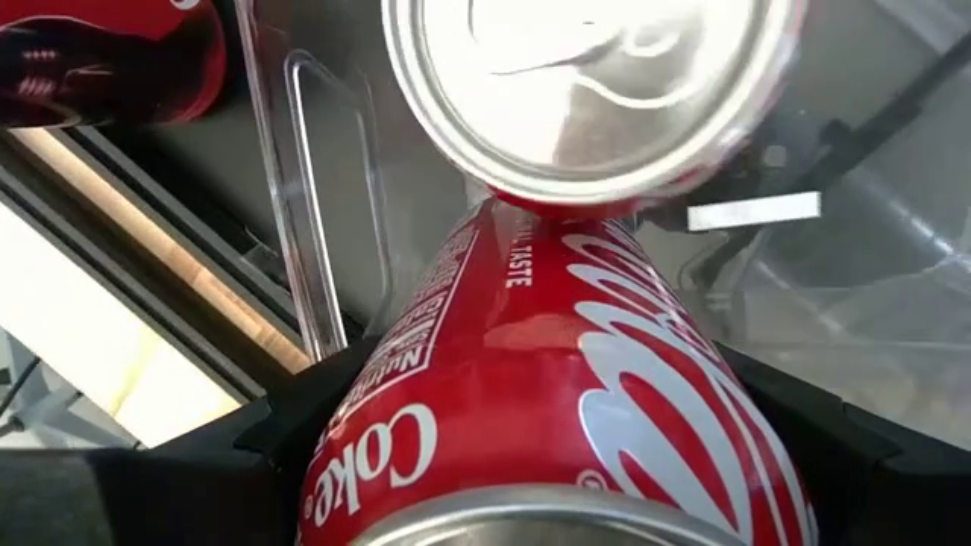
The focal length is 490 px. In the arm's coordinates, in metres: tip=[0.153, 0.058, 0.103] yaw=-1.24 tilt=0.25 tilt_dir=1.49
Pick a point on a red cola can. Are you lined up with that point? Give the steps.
Red cola can: at (530, 410)
Spot straight below the gripper: (569, 264)
Error right in the picture ≈ 0.006 m, after correcting for the viewing angle (in raw pixels, the point is left of the landing spot)
Error up in the picture ≈ 0.019 m, after correcting for the viewing angle (in raw pixels, the point is below the landing spot)
Picture right, in the arm's axes = (cos(yaw), sin(yaw)) = (cos(-1.24), sin(-1.24)) = (0.325, -0.946)
Picture up, in the arm's axes = (-sin(yaw), cos(yaw)) = (0.946, 0.325)
Move = error right × picture right + error up × picture up = 0.006 × (0.325, -0.946) + 0.019 × (0.946, 0.325) = (0.020, 0.000) m
Target = tip + move = (0.153, 0.058) + (0.020, 0.000) = (0.173, 0.058) m
Length of the move = √(0.020² + 0.000²) = 0.02000 m
Lined up (within 0.02 m)? 0.02000 ≥ 0.02, so no
